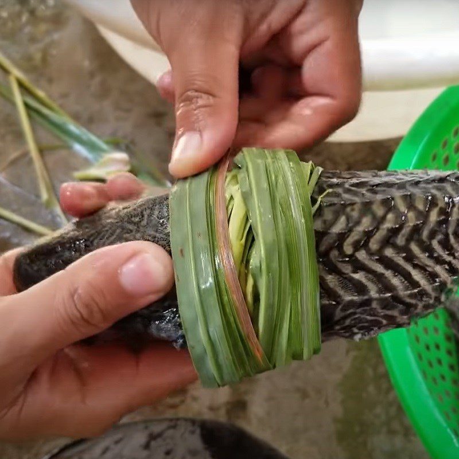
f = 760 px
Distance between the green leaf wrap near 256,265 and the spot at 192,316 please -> 3.0 centimetres.
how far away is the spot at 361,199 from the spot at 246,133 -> 9.9 centimetres.
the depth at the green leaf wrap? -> 26.6 centimetres.
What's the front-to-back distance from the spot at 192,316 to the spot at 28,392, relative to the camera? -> 5.0 centimetres.
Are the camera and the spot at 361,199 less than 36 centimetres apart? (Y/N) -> Y.
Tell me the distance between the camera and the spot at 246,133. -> 36.3 centimetres.
